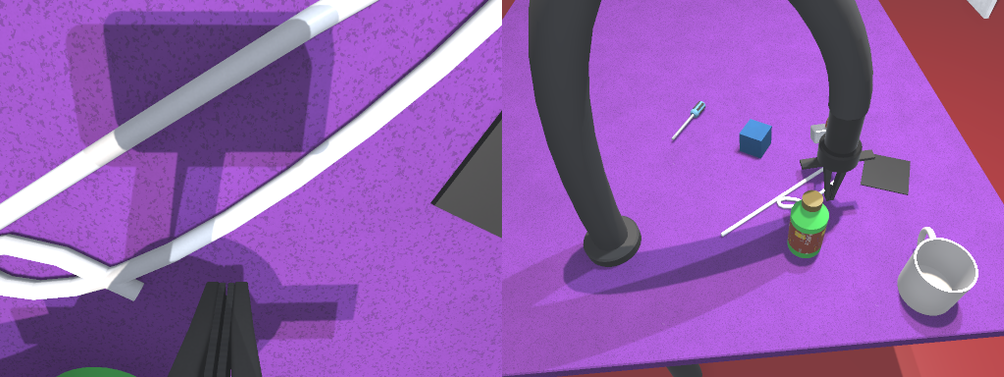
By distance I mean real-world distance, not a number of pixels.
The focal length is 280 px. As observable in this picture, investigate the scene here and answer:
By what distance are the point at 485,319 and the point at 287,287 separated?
0.086m

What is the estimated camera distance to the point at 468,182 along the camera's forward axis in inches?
3.59

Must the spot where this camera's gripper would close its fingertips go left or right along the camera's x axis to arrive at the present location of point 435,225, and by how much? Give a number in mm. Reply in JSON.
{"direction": "right", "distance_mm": 74}

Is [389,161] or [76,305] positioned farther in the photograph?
[76,305]

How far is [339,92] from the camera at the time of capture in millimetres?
83

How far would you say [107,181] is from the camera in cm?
9.2

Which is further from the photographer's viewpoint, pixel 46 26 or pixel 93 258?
pixel 93 258

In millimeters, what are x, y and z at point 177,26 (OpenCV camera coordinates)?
(-20, -44, 76)

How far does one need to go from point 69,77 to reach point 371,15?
0.283ft

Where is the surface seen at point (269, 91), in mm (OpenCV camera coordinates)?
(5, -29, 82)

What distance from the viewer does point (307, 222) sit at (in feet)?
0.323

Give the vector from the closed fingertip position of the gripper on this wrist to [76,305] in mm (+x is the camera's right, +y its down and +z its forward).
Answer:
(-62, 9, 15)

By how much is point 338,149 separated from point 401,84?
0.024m

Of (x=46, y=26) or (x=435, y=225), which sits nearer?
(x=46, y=26)

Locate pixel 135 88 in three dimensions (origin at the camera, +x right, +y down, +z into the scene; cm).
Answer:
(-3.4, -2.9, 8.1)

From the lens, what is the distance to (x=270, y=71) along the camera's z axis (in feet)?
0.263

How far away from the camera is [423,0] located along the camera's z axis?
0.244ft

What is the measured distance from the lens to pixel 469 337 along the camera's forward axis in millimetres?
120

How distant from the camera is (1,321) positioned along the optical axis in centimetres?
11.3

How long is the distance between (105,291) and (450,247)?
13.2cm

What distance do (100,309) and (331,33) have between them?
128 mm

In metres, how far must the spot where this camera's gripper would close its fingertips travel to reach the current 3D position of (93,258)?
0.052

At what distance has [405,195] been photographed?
9.5 centimetres

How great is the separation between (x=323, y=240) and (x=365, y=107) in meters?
0.047
